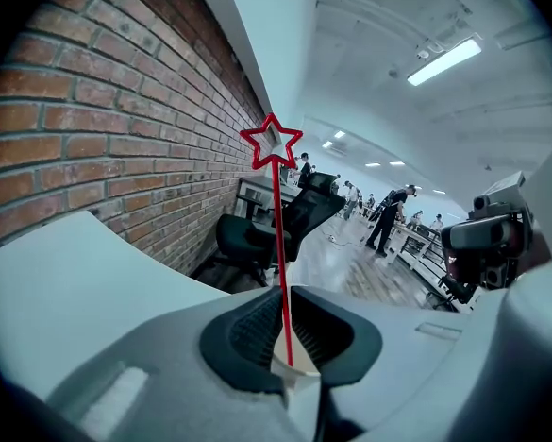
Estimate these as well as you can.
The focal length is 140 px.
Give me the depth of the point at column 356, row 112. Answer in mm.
2043
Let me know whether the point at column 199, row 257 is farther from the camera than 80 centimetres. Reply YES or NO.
YES.
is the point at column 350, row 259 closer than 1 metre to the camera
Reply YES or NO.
NO.
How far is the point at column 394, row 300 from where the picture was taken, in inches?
53.1
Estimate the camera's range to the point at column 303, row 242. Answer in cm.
226.2
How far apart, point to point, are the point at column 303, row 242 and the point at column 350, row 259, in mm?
846
